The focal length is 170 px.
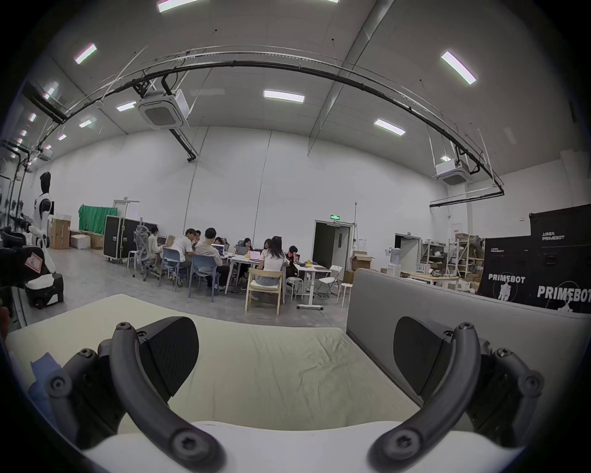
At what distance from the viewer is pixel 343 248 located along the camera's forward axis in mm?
6850

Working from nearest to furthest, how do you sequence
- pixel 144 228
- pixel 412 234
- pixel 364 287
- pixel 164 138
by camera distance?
pixel 364 287, pixel 144 228, pixel 164 138, pixel 412 234

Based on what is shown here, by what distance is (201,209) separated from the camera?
5.620m

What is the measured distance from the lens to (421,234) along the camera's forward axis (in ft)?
23.999

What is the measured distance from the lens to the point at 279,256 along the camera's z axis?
114.27 inches

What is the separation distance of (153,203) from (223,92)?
15.570ft

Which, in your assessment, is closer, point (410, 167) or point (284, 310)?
point (284, 310)

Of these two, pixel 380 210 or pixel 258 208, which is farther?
pixel 380 210

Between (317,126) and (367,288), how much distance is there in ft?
18.950

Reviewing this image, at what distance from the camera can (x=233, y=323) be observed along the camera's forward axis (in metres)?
1.159

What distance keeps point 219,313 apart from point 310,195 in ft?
16.709

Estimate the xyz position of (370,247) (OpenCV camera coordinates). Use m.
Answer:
(3.049, 0.419, 6.705)

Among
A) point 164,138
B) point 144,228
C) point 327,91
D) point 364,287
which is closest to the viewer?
point 364,287

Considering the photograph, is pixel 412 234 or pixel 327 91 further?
pixel 412 234

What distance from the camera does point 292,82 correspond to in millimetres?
3677

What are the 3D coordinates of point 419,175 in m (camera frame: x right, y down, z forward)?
(6.558, -3.251, 7.439)

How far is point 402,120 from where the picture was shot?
4330 millimetres

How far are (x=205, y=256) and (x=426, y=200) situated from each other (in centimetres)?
996.0

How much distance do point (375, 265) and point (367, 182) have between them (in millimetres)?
3501

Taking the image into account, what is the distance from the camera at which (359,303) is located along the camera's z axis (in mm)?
1095

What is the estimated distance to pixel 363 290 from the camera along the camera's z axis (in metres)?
1.084

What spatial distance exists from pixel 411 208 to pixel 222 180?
839.5cm

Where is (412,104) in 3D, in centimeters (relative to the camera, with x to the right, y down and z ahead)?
(333.4, -376.4, 328.2)
